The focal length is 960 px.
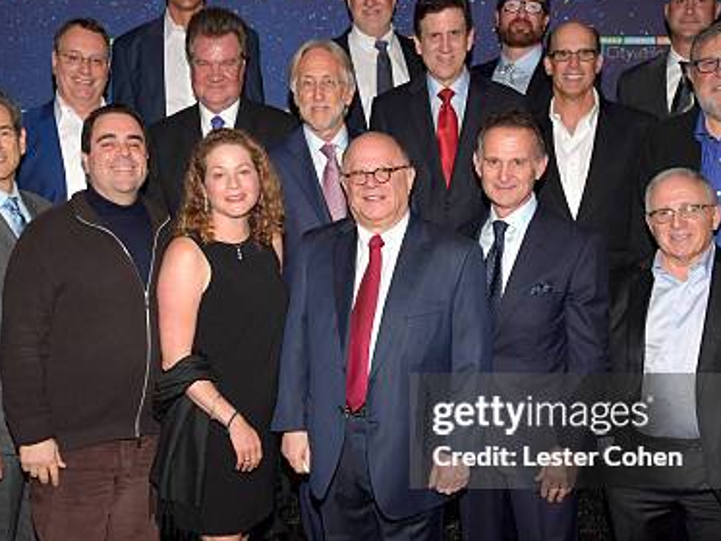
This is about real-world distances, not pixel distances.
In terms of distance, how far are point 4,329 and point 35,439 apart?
36cm

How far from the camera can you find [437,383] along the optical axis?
9.51 feet

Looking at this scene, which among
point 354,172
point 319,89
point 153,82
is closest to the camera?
point 354,172

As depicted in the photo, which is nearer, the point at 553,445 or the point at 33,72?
the point at 553,445

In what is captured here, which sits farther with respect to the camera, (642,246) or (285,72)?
(285,72)

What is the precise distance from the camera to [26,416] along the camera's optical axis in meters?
2.93

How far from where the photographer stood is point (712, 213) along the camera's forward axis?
9.65 ft

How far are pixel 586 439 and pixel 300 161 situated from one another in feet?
4.64

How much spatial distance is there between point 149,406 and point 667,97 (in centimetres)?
267

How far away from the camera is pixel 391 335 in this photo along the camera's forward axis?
2.86 m

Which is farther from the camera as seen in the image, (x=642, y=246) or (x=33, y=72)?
(x=33, y=72)

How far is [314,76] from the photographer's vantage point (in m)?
3.53

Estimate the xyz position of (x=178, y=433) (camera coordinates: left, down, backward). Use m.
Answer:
(0.55, 0.50, -2.89)

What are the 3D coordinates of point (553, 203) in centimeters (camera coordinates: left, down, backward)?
(-72, -25, -363)

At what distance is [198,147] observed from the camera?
2.93 m

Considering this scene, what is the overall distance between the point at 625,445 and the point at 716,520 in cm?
35

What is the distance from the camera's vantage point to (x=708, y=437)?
2.97 m

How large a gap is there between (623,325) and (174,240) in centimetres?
142

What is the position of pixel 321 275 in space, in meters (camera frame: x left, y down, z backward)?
(0.12, 0.02, -2.97)

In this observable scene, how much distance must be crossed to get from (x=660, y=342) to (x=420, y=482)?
852 millimetres

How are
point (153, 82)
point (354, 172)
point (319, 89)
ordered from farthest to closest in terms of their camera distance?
point (153, 82), point (319, 89), point (354, 172)

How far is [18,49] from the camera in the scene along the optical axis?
512cm

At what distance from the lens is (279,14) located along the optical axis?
5045 mm
